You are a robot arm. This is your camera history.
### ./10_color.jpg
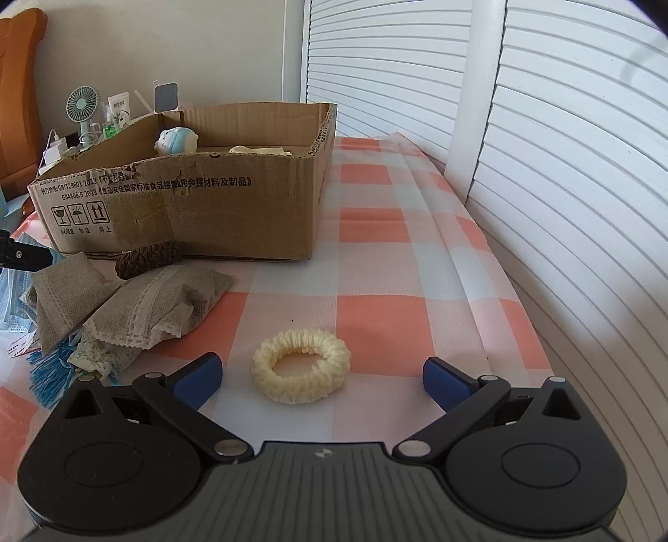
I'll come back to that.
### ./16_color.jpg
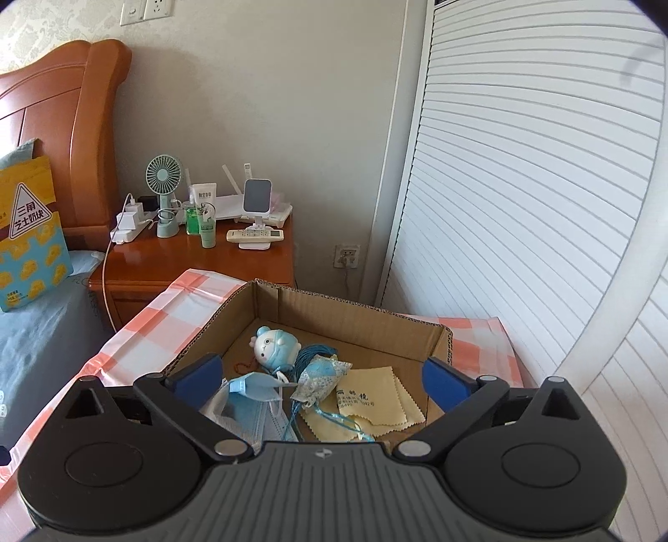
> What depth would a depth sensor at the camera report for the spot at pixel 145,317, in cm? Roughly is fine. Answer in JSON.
{"answer_cm": 41}
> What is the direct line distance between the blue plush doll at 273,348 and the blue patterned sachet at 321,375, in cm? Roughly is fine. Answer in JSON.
{"answer_cm": 6}
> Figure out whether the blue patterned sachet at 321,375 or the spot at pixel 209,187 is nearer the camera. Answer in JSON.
{"answer": "blue patterned sachet at 321,375"}
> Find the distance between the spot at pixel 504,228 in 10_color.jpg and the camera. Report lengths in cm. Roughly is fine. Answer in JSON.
{"answer_cm": 31}
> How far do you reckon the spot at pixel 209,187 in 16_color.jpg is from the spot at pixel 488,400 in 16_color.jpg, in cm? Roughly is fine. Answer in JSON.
{"answer_cm": 68}
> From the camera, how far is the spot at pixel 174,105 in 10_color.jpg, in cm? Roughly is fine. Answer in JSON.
{"answer_cm": 62}
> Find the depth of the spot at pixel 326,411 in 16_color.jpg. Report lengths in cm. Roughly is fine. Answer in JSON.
{"answer_cm": 29}
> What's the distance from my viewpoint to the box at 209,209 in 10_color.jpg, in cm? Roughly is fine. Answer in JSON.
{"answer_cm": 18}
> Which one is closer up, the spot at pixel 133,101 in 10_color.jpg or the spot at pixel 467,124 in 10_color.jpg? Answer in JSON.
{"answer": "spot at pixel 467,124 in 10_color.jpg"}
